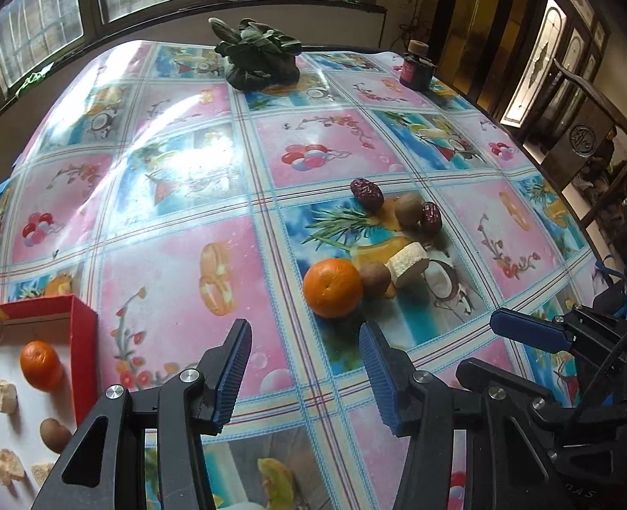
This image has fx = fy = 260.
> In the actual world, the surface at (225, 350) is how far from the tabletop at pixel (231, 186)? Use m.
0.151
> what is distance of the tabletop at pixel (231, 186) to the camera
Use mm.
206
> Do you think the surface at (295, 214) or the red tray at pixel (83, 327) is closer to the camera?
red tray at pixel (83, 327)
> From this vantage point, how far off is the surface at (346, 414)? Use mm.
125
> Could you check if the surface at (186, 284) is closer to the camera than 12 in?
Yes
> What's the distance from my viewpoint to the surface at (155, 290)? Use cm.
15.3
